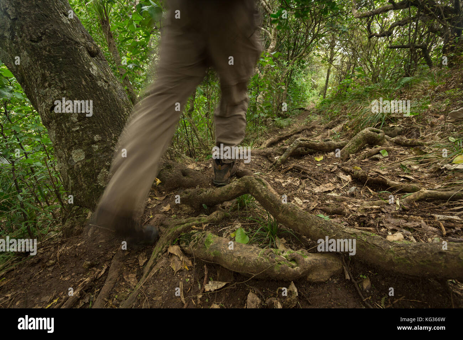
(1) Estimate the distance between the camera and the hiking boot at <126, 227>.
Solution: 93.1 centimetres.
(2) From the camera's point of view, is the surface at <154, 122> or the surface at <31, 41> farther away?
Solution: The surface at <31, 41>.
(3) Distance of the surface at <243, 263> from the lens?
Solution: 110.3 centimetres.
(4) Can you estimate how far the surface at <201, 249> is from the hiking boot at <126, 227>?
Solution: 41.4 centimetres.
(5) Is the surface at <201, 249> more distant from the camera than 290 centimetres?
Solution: No.
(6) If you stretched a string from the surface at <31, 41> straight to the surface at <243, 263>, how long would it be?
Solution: 169.6 centimetres.
